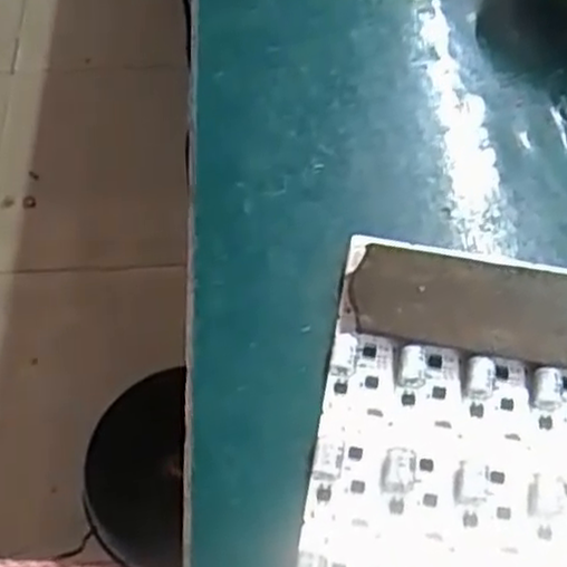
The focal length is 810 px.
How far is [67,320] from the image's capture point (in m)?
1.12

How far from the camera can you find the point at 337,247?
1.112 ft

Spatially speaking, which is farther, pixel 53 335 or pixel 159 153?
pixel 159 153

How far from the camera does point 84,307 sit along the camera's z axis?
1133 mm

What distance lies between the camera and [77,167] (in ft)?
4.13

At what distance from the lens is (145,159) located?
4.087 ft

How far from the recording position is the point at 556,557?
27.6cm

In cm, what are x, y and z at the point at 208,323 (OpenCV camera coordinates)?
(-3.0, 1.5, 32.2)

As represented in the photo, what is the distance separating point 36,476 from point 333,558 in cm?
85.1

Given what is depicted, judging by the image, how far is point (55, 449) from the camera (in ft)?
3.45

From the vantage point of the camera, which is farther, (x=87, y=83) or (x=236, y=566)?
(x=87, y=83)

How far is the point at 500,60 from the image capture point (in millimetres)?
393

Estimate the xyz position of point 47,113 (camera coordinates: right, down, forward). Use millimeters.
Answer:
(-387, -280, 1324)

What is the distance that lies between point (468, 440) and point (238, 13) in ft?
0.79

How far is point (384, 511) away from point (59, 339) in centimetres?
89.0

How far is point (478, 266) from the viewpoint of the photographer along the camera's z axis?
0.30m

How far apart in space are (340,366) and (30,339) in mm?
888

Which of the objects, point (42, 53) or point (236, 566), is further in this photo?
point (42, 53)

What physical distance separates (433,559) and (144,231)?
963mm

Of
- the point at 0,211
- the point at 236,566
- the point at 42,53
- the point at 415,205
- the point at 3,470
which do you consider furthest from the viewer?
the point at 42,53

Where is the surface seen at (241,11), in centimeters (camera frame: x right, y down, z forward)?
(-2.1, -14.0, 40.7)

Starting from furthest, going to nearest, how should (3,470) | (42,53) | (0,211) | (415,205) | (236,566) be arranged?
(42,53) → (0,211) → (3,470) → (415,205) → (236,566)

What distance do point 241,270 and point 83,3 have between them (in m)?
1.24
